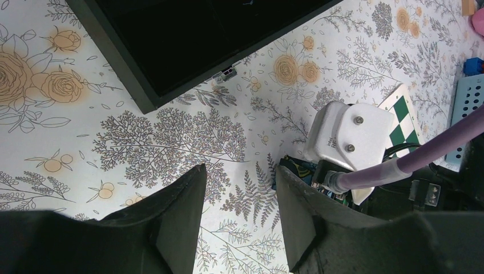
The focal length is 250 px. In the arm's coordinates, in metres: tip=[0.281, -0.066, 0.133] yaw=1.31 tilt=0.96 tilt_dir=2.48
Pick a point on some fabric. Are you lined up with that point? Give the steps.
Fabric: at (93, 154)
Going straight down, the gripper lands at: (183, 156)
Error right in the picture ≈ -0.082 m
Error up in the picture ≈ 0.005 m
Picture right, in the arm's axes = (cos(yaw), sin(yaw)) = (cos(1.31), sin(1.31)) = (0.258, 0.966)
Picture up, in the arm's axes = (-sin(yaw), cos(yaw)) = (-0.966, 0.258)
Move = error right × picture right + error up × picture up = -0.082 × (0.258, 0.966) + 0.005 × (-0.966, 0.258) = (-0.026, -0.078) m
New position = tip + move = (0.281, -0.066) + (-0.026, -0.078) = (0.255, -0.144) m
Length of the move = √((-0.026)² + (-0.078)²) = 0.082 m
Lined up (within 0.02 m)? 0.082 ≥ 0.02, so no
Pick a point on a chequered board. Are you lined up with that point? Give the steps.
Chequered board: at (406, 133)
Going straight down, the gripper lands at: (183, 156)
Error right in the picture ≈ 0.413 m
Error up in the picture ≈ 0.025 m
Picture right, in the arm's axes = (cos(yaw), sin(yaw)) = (cos(1.31), sin(1.31)) = (0.258, 0.966)
Picture up, in the arm's axes = (-sin(yaw), cos(yaw)) = (-0.966, 0.258)
Move = error right × picture right + error up × picture up = 0.413 × (0.258, 0.966) + 0.025 × (-0.966, 0.258) = (0.082, 0.405) m
New position = tip + move = (0.281, -0.066) + (0.082, 0.405) = (0.363, 0.339) m
Length of the move = √(0.082² + 0.405²) = 0.413 m
Lined up (within 0.02 m)? 0.413 ≥ 0.02, so no
